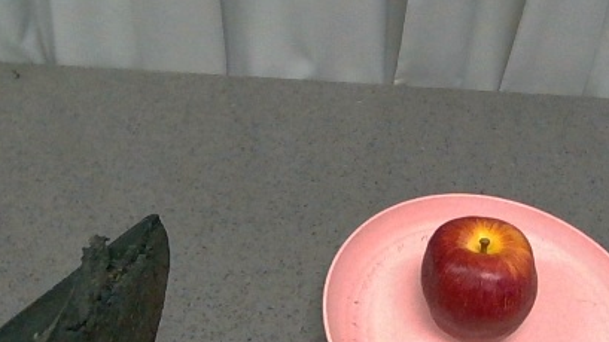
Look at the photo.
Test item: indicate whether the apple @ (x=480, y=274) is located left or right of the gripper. Right.
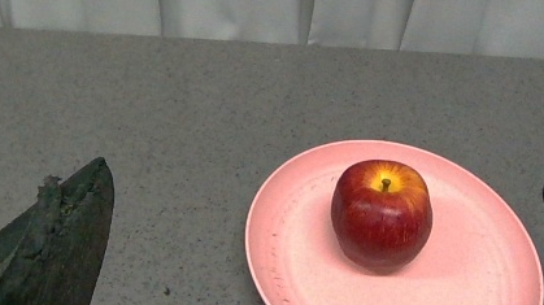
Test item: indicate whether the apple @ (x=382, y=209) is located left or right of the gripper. Right.
